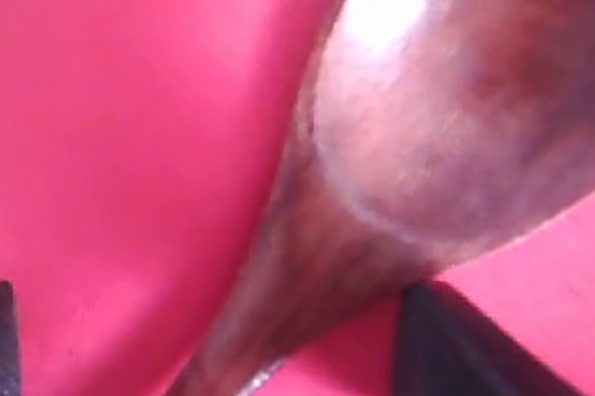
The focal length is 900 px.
Horizontal alignment with the spoon at (x=501, y=75) requires moving which way, left or right?
Right
up or down in the picture so the gripper points at the spoon at (x=501, y=75)
Up
Forward distance along the approach axis, fingertips to the spoon at (x=501, y=75) in cm?
~0.8cm
